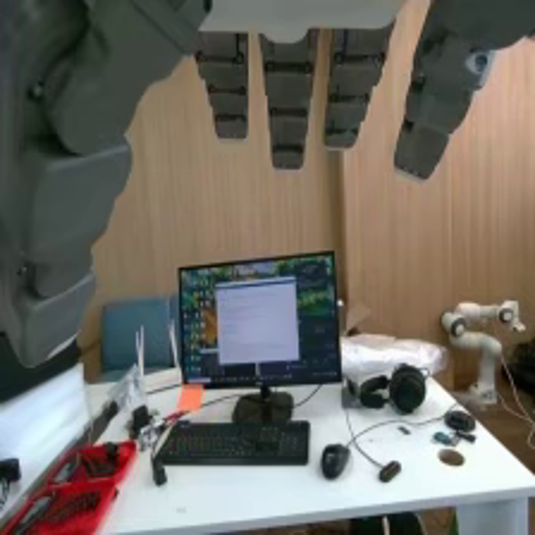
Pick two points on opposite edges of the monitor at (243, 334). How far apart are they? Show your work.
True size ≈ 52.8 cm
Opposite edges: (183, 338), (338, 329)
Size in pixels = √((338 − 183)² + (338 − 329)²) = 155 px
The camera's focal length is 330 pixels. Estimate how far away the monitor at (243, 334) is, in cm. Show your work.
Distance = focal length × true size / size in pixels = 330 × 52.8 / 155 = 112.4 cm
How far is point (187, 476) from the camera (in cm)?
87.2
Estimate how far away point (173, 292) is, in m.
2.798
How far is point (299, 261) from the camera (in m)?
1.084
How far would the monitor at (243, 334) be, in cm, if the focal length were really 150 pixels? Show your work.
Distance = focal length × true size / size in pixels = 150 × 52.8 / 155 = 51.1 cm
